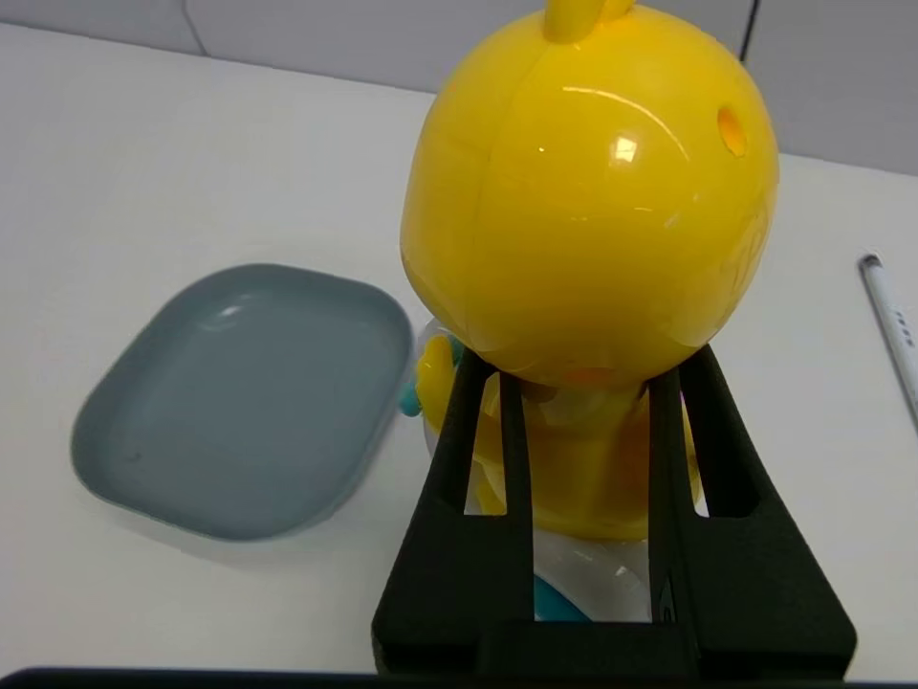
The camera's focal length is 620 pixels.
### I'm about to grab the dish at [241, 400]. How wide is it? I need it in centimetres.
13.1 cm.

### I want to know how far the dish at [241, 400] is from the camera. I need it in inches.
11.7 in.

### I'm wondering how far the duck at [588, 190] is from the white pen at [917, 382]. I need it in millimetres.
278 mm.

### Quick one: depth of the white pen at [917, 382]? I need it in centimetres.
28.9 cm.

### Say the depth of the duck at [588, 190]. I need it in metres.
0.077 m.

